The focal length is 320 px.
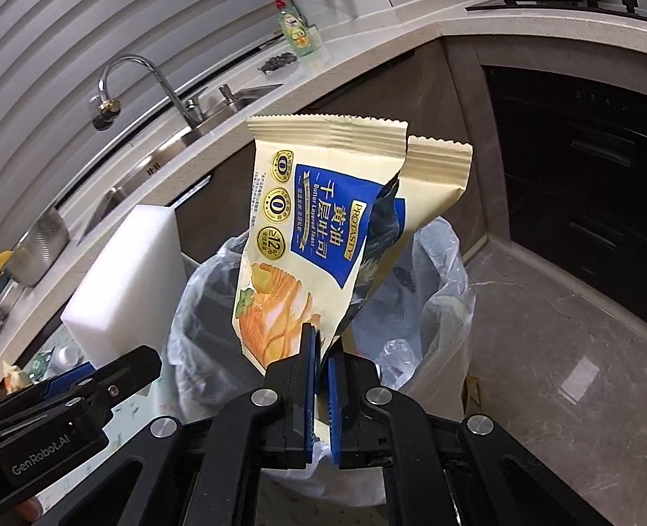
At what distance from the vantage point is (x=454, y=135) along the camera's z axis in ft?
2.522

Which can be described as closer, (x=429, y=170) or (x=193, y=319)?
(x=429, y=170)

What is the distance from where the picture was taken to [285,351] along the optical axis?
13.7 cm

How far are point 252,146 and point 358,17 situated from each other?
2.040ft

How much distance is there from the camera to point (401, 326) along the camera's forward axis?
0.426 metres

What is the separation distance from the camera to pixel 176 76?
902 mm

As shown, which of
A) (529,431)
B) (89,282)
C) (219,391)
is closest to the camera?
(89,282)

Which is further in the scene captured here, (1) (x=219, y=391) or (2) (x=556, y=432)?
(2) (x=556, y=432)

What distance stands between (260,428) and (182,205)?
54.6cm

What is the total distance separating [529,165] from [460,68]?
0.986 feet

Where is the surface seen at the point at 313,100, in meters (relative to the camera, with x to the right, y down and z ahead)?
(-0.019, -0.303, 0.552)

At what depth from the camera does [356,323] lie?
45.4cm

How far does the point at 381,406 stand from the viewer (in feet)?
0.255

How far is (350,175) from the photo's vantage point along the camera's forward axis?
0.378 ft

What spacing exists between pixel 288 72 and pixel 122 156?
62.4 cm

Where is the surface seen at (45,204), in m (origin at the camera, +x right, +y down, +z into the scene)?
(-1.015, -0.203, 0.848)

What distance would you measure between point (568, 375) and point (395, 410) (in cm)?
91.4

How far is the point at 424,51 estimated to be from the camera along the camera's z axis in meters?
0.611

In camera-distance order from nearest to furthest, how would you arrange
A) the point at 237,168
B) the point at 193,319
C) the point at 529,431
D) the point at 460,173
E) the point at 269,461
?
1. the point at 269,461
2. the point at 460,173
3. the point at 193,319
4. the point at 237,168
5. the point at 529,431

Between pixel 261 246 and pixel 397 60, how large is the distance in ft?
2.124

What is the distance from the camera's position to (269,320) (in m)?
0.148

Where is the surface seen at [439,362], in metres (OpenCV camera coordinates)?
(0.065, 0.057, 0.170)

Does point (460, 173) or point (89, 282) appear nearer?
point (460, 173)
